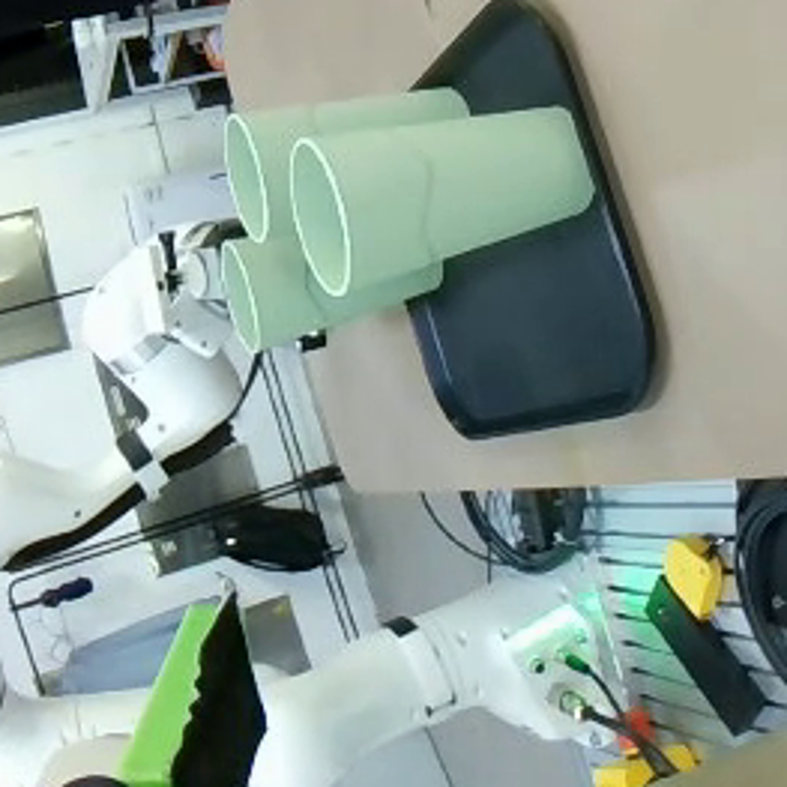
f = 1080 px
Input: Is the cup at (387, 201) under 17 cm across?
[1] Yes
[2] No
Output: 1
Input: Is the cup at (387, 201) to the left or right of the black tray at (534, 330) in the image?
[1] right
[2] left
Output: 2
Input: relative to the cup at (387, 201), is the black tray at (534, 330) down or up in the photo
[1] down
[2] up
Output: 1
